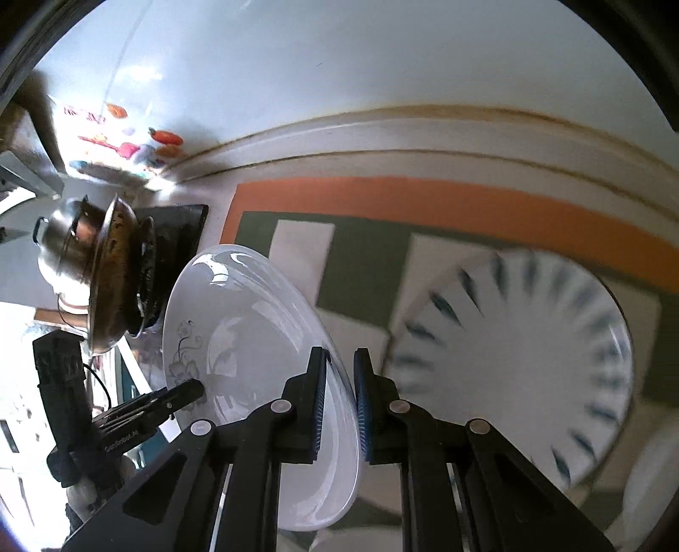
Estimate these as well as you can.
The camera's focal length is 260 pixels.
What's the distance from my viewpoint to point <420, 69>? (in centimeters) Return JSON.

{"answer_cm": 11.3}

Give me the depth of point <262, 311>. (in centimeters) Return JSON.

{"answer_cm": 15.0}

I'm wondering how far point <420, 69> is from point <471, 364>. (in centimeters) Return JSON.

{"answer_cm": 19.5}

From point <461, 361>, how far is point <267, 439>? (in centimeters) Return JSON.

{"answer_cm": 14.5}

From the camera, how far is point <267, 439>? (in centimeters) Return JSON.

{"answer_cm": 5.9}

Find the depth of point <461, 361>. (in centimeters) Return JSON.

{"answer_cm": 16.1}

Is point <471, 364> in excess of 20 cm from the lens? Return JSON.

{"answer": false}

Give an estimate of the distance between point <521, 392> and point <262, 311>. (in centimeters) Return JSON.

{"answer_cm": 17.6}

